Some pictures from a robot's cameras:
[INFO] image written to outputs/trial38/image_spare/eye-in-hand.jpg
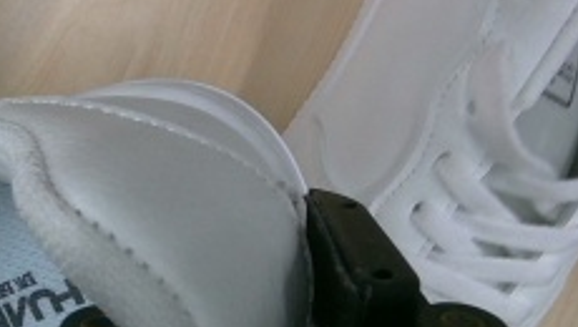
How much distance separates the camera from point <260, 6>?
0.237 m
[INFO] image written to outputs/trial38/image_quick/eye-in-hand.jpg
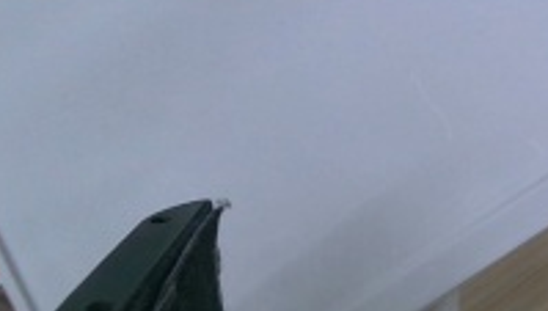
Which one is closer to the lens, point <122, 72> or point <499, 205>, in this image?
point <499, 205>
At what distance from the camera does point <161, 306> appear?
0.077 m
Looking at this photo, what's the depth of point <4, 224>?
0.150 m
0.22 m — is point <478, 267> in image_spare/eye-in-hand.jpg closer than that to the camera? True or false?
true
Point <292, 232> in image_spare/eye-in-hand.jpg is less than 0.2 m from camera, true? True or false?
true
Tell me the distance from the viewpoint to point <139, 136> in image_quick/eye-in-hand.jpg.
0.155 m
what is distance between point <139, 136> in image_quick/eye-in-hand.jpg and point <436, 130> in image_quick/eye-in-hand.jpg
0.074 m
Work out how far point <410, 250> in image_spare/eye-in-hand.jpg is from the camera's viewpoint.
0.165 m
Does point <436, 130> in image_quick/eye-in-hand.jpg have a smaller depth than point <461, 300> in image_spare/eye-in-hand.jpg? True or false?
true
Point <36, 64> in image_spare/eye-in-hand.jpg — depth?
0.211 m
